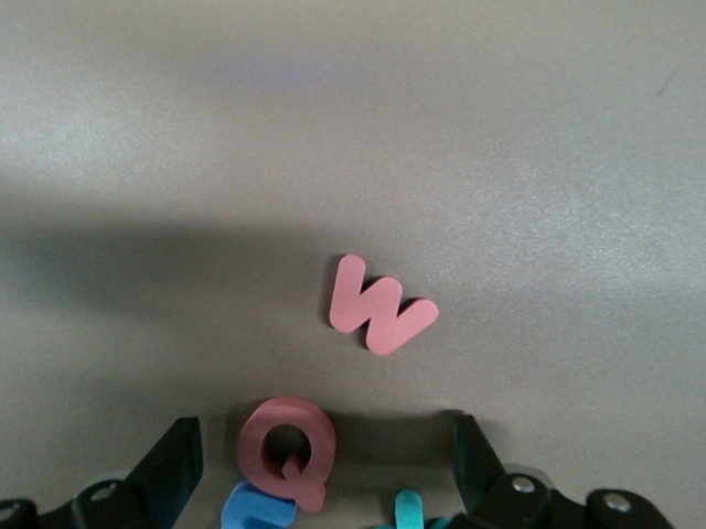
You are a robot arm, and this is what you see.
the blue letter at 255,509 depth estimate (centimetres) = 14
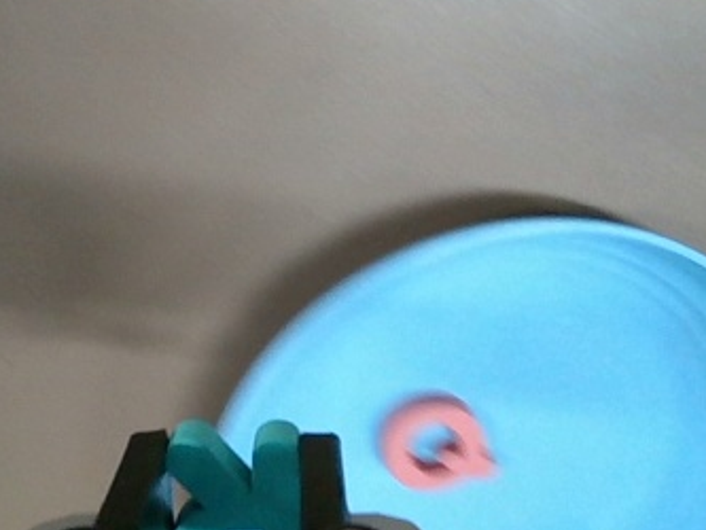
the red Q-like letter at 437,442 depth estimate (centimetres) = 28
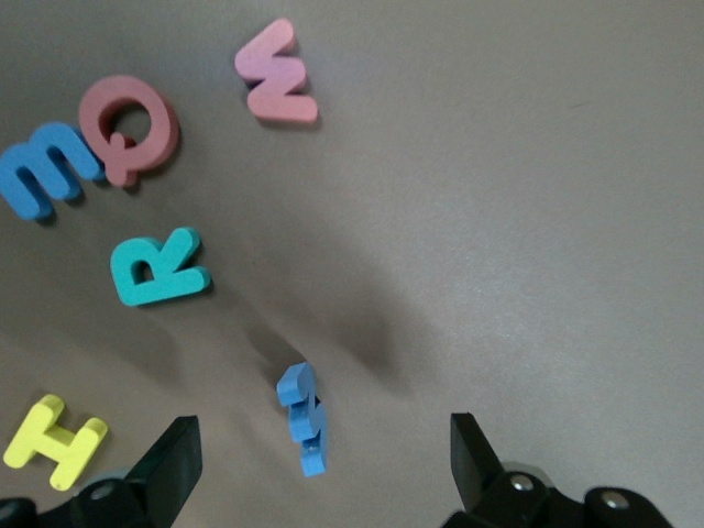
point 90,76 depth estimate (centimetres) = 16
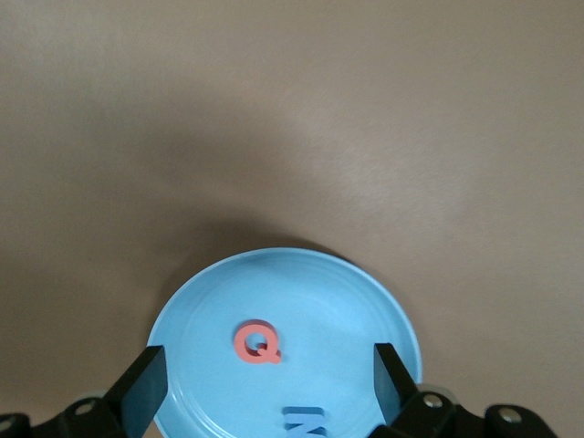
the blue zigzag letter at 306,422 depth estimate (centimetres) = 27
